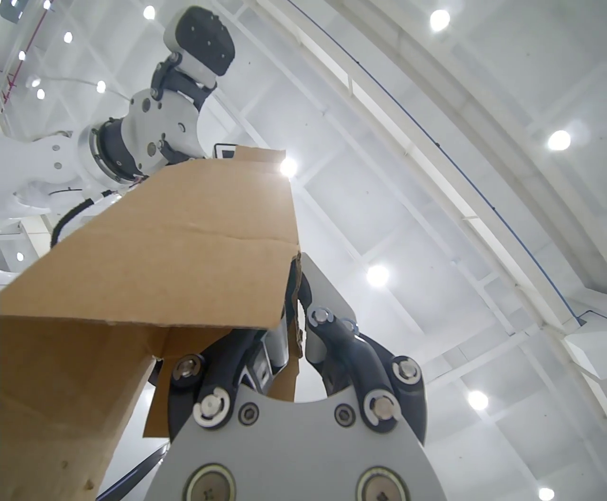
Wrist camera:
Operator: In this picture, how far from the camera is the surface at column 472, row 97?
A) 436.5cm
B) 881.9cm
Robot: A) 436.5cm
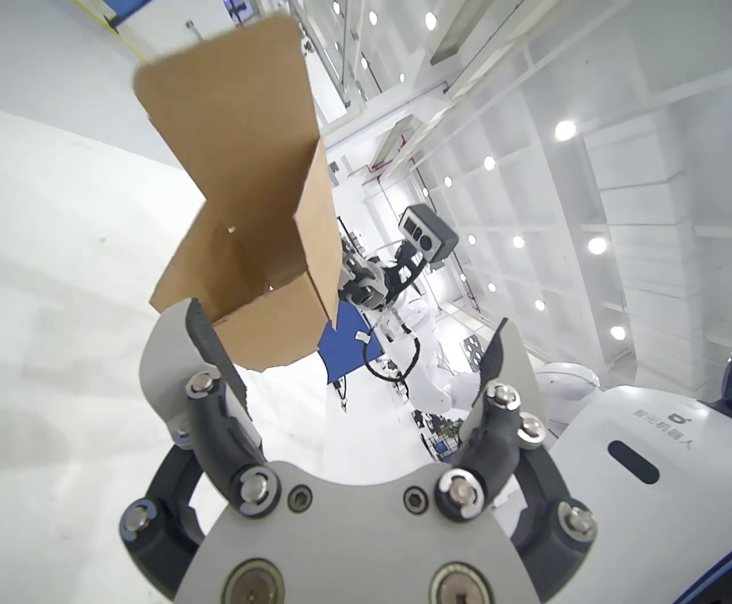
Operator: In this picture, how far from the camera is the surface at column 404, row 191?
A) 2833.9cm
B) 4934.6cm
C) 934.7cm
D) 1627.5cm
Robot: C) 934.7cm
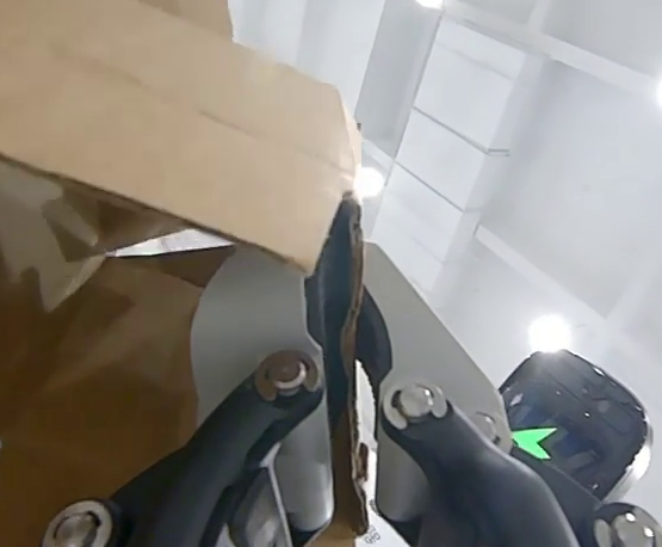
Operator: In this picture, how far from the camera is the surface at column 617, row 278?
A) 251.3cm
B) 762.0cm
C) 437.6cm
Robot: B) 762.0cm
